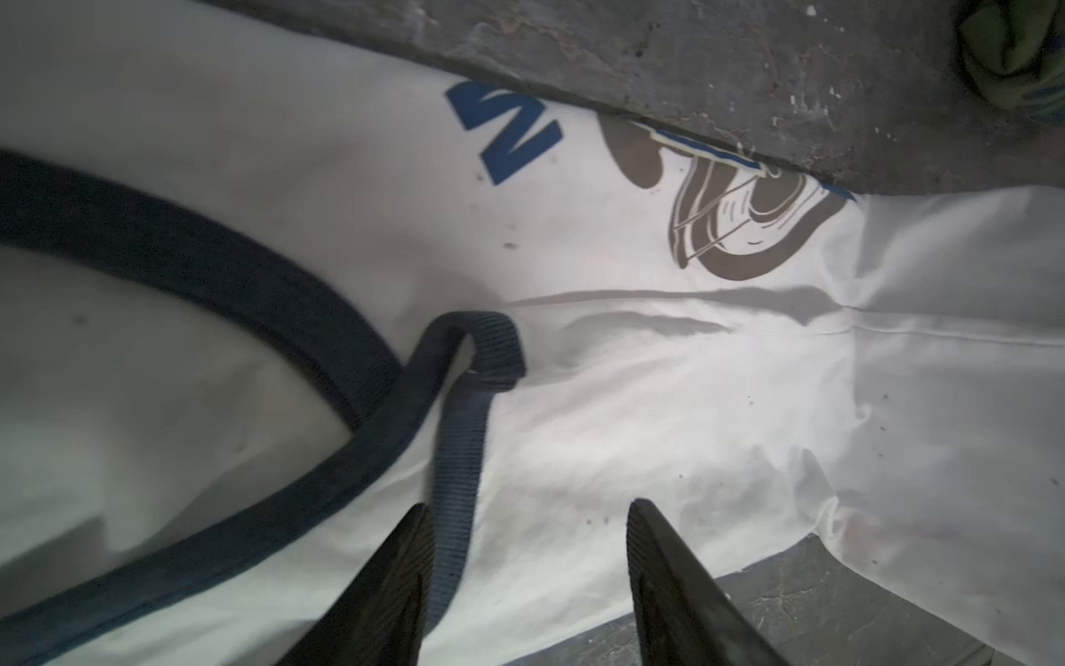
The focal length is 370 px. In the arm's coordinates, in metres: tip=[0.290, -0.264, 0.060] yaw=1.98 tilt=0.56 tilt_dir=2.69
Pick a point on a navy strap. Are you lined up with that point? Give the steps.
Navy strap: pixel (461, 462)
Where the gripper would land: (486, 469)
Error right in the picture ≈ -0.010 m
Error up in the picture ≈ 0.005 m
Picture right, in the arm's axes = (cos(yaw), sin(yaw)) = (cos(1.98), sin(1.98)) = (-0.398, 0.917)
Picture up, in the arm's axes = (-sin(yaw), cos(yaw)) = (-0.917, -0.398)
Move = error right × picture right + error up × picture up = -0.010 × (-0.398, 0.917) + 0.005 × (-0.917, -0.398) = (-0.001, -0.011) m
Goal = tip + move = (0.290, -0.264) + (-0.001, -0.011) = (0.289, -0.275) m
Distance to move = √((-0.001)² + (-0.011)²) = 0.011 m
Lined up (within 0.02 m)? 0.011 < 0.02, so yes
